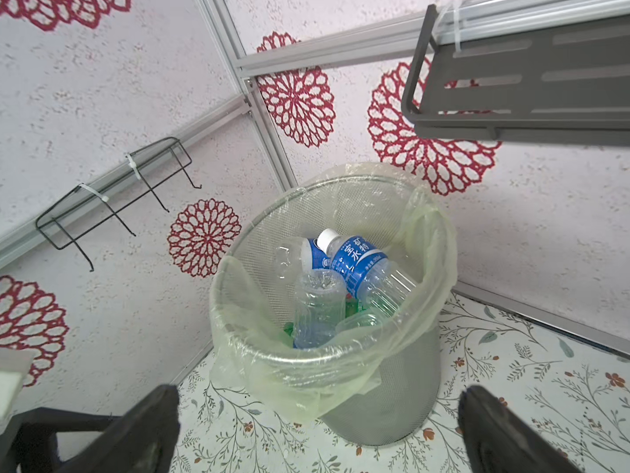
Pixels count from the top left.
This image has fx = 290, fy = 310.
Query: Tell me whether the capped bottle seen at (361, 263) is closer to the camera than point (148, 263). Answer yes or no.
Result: yes
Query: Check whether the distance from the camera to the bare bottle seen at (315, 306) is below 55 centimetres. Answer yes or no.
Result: yes
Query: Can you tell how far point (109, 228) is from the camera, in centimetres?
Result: 53.8 centimetres
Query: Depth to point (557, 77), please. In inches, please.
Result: 10.3 inches
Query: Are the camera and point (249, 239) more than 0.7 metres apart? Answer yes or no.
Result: no
